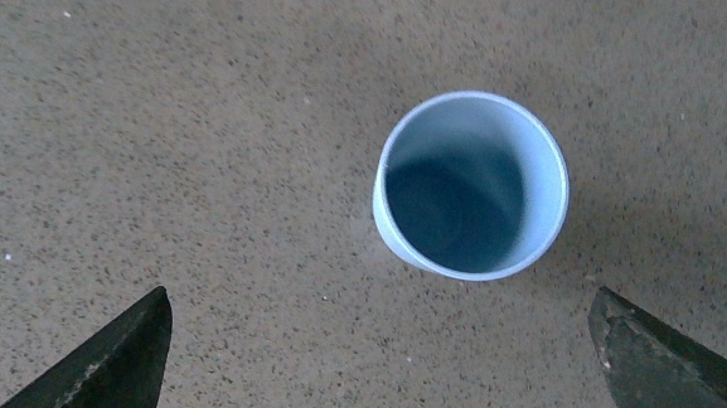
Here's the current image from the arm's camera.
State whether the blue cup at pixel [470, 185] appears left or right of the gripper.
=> Right
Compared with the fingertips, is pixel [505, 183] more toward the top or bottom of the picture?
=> Top
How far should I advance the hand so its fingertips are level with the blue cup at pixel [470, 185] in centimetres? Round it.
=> About 18 centimetres
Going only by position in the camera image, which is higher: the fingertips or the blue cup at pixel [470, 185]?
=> The blue cup at pixel [470, 185]
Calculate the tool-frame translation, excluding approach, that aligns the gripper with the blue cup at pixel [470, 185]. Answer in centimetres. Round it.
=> Right by 7 centimetres and down by 7 centimetres
